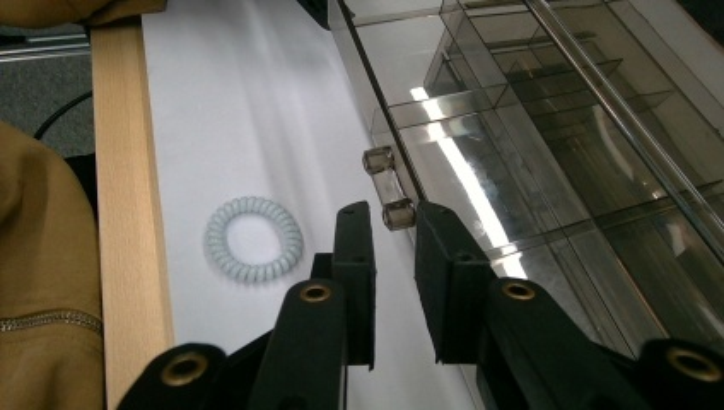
Between the surface at (284, 327) and the tan sleeve near (41, 282), the greater distance from the camera belongs to the tan sleeve near (41, 282).
Of the two, the surface at (64, 308) and the surface at (393, 52), the farther is the surface at (393, 52).
Of the surface at (386, 241) and the surface at (398, 79), the more remote from the camera is the surface at (398, 79).
In this image, the depth of the surface at (446, 306) is roughly 7.8 centimeters.
Straight-line distance, the surface at (64, 308) to the tan sleeve near (41, 282): 2.5 centimeters.
The photo places the surface at (132, 89) at a depth of 26.4 centimeters.
The surface at (386, 241) lies at a distance from the surface at (393, 52) of about 16.0 centimeters.
